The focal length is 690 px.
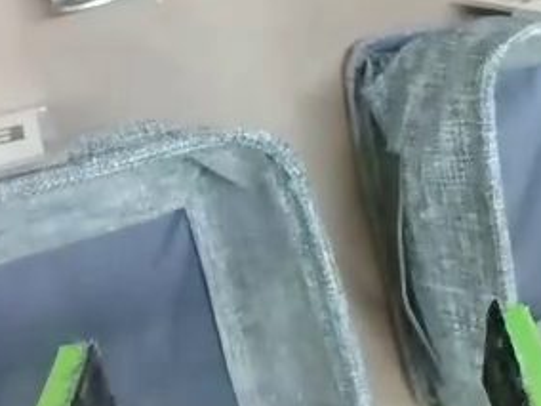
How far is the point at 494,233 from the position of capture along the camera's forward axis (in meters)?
0.279

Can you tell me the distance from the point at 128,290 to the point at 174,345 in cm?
3.7

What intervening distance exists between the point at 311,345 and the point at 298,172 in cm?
8.9

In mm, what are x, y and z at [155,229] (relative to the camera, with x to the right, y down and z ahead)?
(-56, 13, 332)

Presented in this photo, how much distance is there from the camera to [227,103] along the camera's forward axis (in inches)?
13.72

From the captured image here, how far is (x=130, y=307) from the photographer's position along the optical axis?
33.0cm

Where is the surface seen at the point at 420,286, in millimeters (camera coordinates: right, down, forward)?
(73, 41, 332)

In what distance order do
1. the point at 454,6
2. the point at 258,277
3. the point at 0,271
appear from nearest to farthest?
the point at 0,271
the point at 258,277
the point at 454,6

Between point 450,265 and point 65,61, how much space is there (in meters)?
0.206

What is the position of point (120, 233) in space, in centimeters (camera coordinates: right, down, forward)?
(-7.2, 1.5, 32.6)

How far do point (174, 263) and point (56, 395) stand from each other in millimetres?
220

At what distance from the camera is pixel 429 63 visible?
0.312 metres

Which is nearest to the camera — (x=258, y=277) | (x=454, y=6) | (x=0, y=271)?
(x=0, y=271)

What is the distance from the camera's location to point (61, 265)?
318 mm

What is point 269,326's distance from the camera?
34.8 cm

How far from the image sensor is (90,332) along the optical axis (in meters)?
0.325

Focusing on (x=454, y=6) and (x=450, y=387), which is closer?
(x=450, y=387)

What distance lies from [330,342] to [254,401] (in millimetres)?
74

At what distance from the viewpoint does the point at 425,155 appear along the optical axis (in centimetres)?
30.1

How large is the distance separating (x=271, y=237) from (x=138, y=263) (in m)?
0.068

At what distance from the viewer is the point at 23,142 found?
26.1 centimetres

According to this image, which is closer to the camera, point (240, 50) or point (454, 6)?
point (240, 50)
